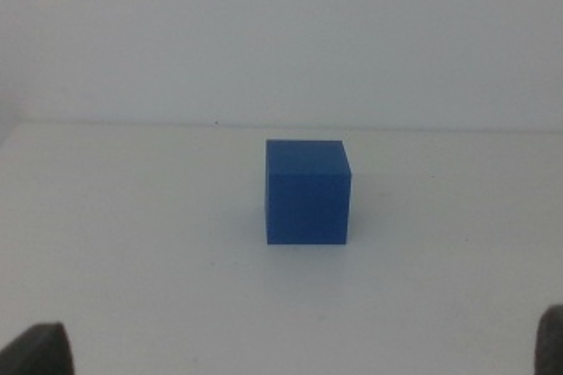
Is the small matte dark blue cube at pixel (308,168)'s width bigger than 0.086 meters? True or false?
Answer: false
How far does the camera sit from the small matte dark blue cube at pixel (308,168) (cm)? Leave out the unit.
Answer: 47.4
